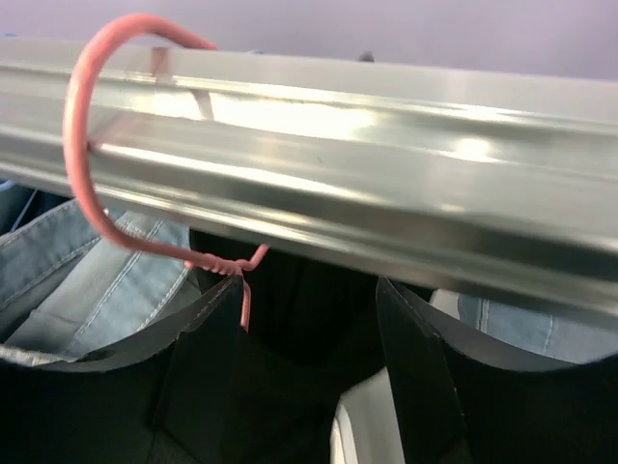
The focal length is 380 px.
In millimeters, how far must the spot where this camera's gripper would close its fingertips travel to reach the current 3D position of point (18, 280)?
254

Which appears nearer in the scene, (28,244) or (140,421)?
(140,421)

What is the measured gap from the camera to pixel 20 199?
36.2cm

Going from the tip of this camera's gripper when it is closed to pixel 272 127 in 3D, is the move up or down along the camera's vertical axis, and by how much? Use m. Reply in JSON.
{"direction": "up", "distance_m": 0.041}

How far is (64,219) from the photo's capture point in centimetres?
30.7

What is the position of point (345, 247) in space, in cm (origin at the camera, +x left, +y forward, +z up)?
(-0.7, 7.9, -0.2)

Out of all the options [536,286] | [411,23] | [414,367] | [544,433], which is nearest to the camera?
[544,433]

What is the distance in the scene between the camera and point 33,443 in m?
0.043

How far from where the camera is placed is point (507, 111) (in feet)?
0.212

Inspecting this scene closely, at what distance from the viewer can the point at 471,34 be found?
0.374 m

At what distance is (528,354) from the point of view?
74 mm

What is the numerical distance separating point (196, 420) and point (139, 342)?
0.024 meters

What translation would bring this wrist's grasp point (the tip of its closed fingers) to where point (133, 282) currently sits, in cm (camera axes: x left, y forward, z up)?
(13.1, 13.0, -1.5)

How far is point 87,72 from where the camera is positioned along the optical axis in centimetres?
7.4

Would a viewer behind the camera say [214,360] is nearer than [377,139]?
No

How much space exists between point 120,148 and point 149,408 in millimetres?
53

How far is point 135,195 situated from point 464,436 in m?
0.086

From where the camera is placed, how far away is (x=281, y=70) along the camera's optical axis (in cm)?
7.3

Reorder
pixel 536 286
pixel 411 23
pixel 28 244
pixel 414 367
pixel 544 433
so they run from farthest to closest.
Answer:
pixel 411 23, pixel 28 244, pixel 414 367, pixel 536 286, pixel 544 433

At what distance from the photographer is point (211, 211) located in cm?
8.6

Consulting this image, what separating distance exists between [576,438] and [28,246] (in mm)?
347

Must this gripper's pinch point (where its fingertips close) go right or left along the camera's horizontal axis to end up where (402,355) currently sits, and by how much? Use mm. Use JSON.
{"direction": "right", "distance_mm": 27}

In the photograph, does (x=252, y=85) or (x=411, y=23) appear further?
(x=411, y=23)

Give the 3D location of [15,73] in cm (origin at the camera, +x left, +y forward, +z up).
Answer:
(7.6, 9.5, 4.1)

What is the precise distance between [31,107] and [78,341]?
221 mm

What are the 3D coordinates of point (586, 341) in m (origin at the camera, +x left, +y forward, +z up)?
(-0.144, 0.197, -0.055)

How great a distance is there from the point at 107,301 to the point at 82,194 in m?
0.229
